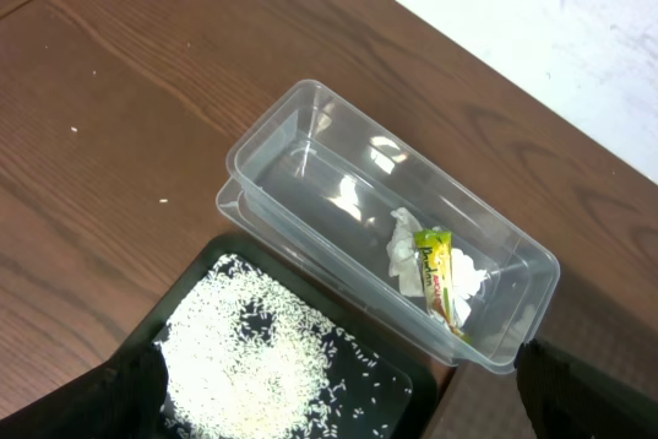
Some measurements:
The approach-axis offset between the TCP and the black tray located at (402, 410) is 8.3 inches.
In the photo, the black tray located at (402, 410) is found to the right of the gripper.
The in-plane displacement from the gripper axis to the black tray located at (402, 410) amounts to 2.6 inches to the right and 11.1 inches down.
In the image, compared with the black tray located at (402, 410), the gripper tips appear higher.
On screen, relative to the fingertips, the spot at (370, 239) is higher.
